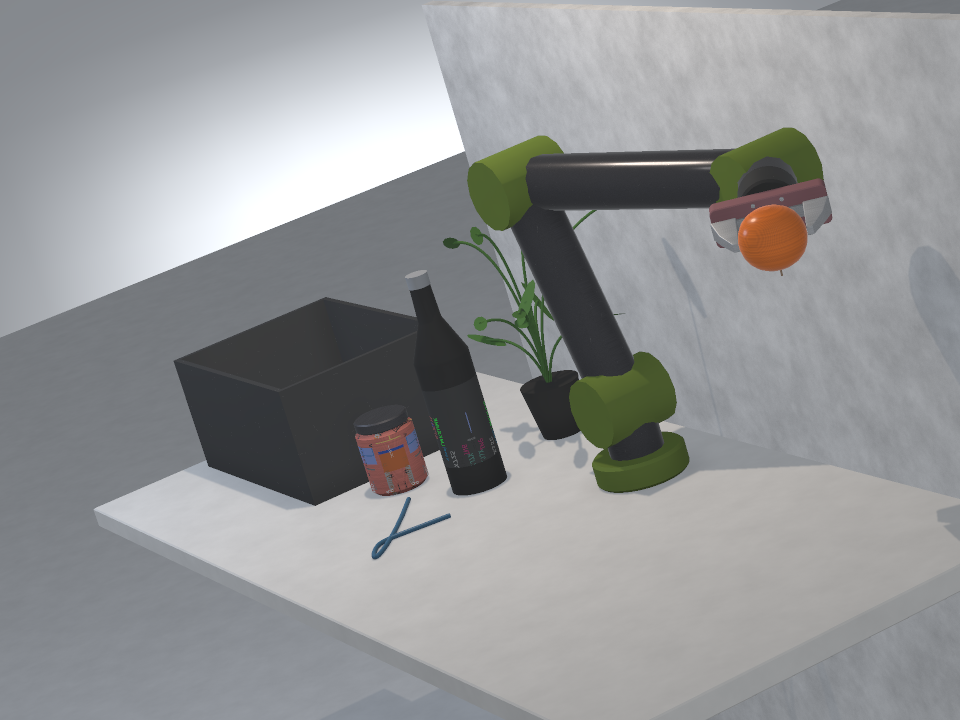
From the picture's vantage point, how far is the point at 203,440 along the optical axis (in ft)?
14.608

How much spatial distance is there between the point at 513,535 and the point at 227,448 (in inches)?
28.11

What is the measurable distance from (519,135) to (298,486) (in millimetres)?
668

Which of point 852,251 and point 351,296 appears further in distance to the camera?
point 351,296

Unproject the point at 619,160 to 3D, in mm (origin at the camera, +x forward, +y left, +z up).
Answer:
(3730, -172, 247)

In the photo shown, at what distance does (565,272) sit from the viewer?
3813 mm

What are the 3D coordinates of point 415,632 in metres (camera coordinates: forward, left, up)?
(3.566, 0.076, -0.322)

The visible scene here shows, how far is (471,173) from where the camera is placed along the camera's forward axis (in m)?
3.842

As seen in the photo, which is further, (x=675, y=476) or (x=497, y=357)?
(x=497, y=357)

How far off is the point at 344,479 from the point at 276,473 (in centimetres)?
12.1

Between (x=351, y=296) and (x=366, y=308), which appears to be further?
(x=351, y=296)

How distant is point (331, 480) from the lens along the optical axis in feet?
13.623

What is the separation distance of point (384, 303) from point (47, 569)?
1.617 meters

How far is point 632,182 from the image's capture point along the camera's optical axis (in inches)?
146.01

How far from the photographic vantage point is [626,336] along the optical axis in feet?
14.502

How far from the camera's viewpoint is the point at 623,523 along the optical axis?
3719 mm

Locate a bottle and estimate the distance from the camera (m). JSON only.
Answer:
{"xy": [453, 397], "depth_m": 3.957}

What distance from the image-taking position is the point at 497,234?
4.677m
